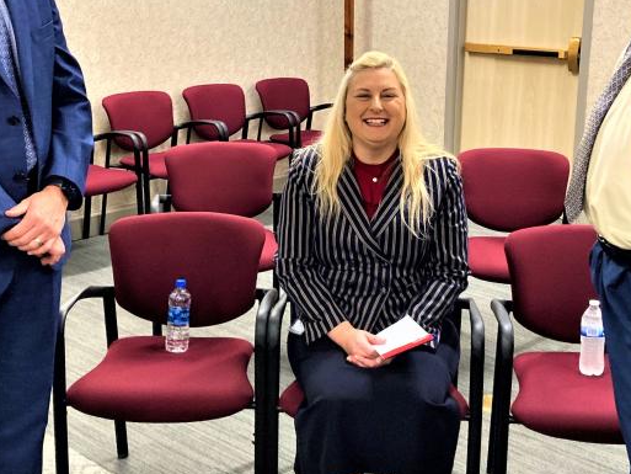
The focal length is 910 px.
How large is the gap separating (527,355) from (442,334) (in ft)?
1.24

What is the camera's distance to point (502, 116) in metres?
6.52

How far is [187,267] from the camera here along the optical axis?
9.12ft

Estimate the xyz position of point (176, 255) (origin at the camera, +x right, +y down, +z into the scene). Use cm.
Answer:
(-42, 5, 278)

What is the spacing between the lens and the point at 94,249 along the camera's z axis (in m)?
5.20

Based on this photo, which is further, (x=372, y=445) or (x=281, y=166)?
(x=281, y=166)

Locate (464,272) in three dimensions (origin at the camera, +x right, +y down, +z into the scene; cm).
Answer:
(40, 9, 243)

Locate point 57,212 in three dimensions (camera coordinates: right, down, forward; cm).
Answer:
(-57, -6, 201)

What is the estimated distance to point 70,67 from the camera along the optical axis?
7.23 feet

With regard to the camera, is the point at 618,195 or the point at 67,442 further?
the point at 67,442

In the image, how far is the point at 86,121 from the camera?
7.20ft

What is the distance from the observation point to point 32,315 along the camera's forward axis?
2.11 metres

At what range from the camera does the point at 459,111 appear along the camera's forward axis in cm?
673

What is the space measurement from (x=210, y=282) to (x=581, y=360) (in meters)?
1.11

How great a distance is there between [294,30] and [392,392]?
4874 millimetres

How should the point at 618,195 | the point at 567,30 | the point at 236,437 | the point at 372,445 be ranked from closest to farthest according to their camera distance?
the point at 618,195 < the point at 372,445 < the point at 236,437 < the point at 567,30

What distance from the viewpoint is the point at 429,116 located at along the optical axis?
22.3ft

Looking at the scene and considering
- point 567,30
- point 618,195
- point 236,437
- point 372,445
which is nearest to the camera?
point 618,195

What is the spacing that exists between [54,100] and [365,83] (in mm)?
802

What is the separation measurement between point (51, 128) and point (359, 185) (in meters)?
0.81

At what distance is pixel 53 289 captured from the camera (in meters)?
2.16

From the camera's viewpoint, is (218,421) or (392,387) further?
(218,421)

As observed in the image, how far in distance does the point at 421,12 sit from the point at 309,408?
499 centimetres
